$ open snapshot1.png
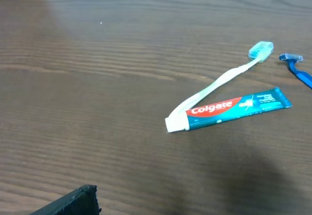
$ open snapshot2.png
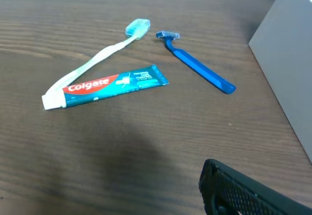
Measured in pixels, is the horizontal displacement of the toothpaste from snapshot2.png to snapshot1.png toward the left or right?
Right.

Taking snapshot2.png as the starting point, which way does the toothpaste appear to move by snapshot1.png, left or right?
Right.

